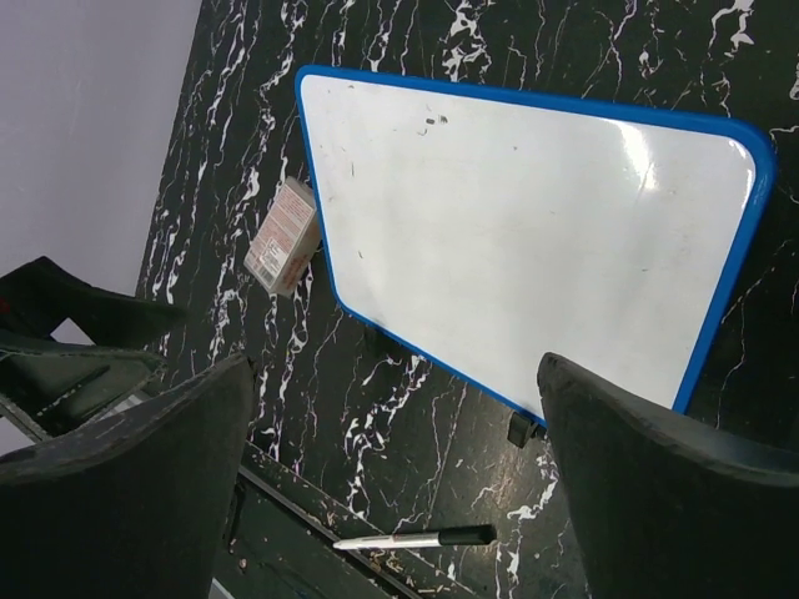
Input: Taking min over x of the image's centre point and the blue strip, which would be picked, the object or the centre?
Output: the centre
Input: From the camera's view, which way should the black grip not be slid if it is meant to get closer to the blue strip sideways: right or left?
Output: left
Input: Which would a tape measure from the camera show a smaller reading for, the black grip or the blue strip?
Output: the blue strip
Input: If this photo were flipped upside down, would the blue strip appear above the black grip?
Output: no
